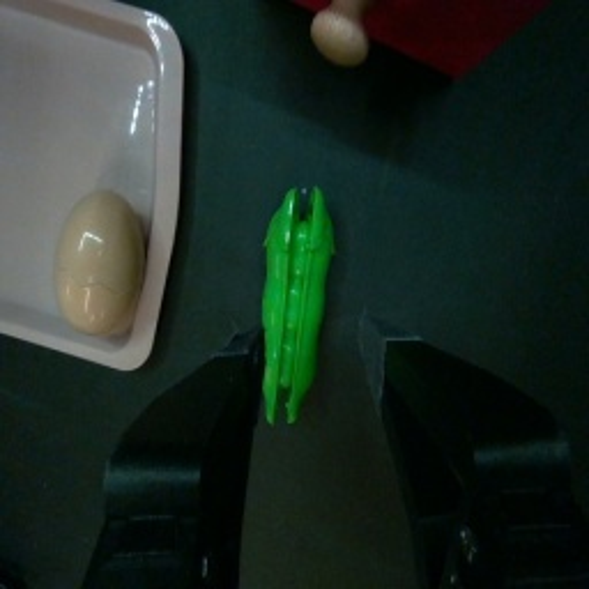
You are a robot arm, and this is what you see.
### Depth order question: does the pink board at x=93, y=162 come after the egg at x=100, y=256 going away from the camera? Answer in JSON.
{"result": true}

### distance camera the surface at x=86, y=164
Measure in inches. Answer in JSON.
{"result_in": 8.5}

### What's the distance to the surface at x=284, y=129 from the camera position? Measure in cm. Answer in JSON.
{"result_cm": 20.4}

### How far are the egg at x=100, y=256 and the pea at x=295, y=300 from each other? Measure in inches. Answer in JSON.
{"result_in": 4.0}

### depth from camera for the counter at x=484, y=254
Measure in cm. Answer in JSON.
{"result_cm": 19.9}

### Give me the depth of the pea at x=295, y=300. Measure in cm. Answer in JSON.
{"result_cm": 18.9}

